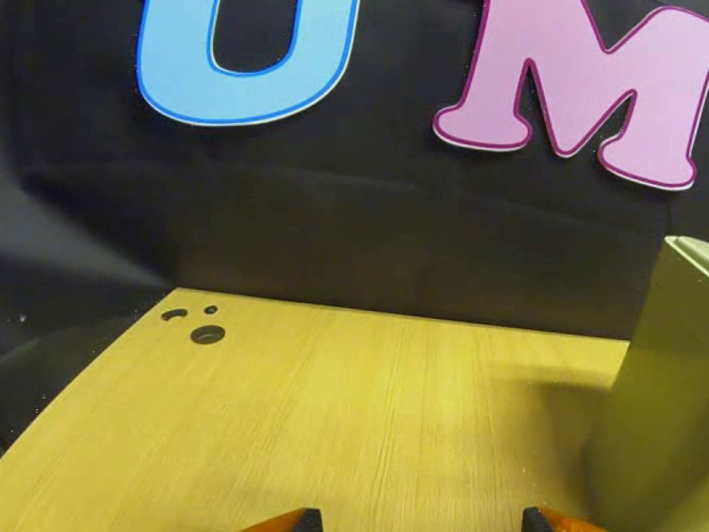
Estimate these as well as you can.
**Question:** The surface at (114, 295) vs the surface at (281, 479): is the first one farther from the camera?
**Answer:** yes

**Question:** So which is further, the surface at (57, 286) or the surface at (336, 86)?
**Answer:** the surface at (57, 286)

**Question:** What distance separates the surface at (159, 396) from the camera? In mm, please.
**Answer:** 475 mm

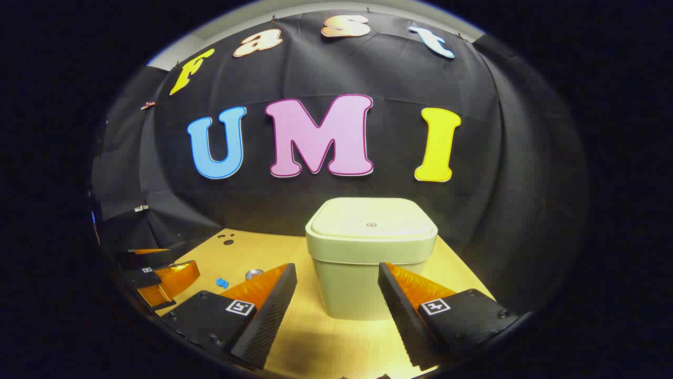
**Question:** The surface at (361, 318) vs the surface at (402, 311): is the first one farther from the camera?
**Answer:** yes

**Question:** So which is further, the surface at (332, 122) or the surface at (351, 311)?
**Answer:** the surface at (332, 122)

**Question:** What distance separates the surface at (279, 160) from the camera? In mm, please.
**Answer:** 540 mm

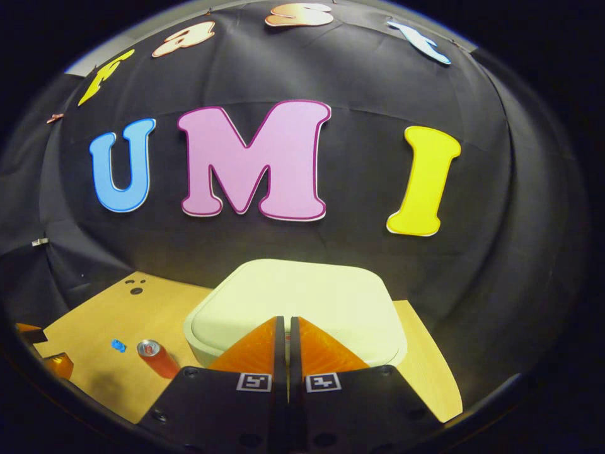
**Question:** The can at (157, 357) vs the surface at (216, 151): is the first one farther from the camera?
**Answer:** no

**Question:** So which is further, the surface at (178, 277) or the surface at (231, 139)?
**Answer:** the surface at (178, 277)

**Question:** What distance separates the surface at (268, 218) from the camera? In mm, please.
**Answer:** 450 mm

